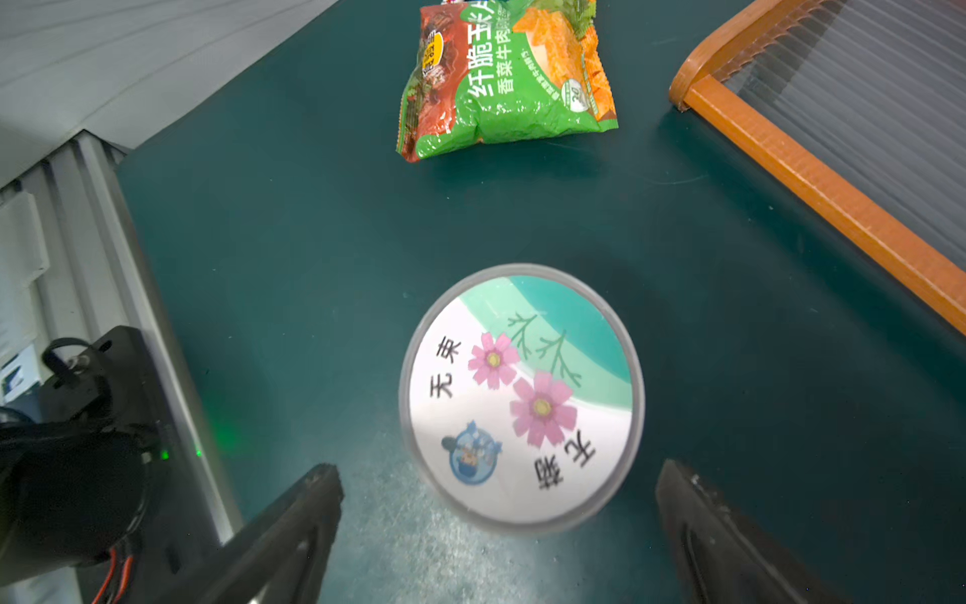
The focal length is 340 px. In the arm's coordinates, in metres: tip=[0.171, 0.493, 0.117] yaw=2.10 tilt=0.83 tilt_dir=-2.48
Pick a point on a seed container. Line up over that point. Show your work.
Seed container: pixel (524, 396)
Spot straight below the gripper: (502, 480)
Error right in the picture: about 0.007 m
Error up in the picture: about 0.024 m
Picture right, in the arm's axes = (cos(yaw), sin(yaw)) = (cos(2.10), sin(2.10)) = (-0.505, 0.863)
Picture up, in the arm's axes = (-sin(yaw), cos(yaw)) = (-0.863, -0.505)
Move = error right * picture right + error up * picture up = 0.007 * (-0.505, 0.863) + 0.024 * (-0.863, -0.505) = (-0.024, -0.006) m
New position = tip + move = (0.171, 0.493) + (-0.024, -0.006) = (0.147, 0.487) m
Distance to move = sqrt((-0.024)^2 + (-0.006)^2) = 0.025 m
Lined up to begin with (within 0.02 m)? 0.025 >= 0.02, so no
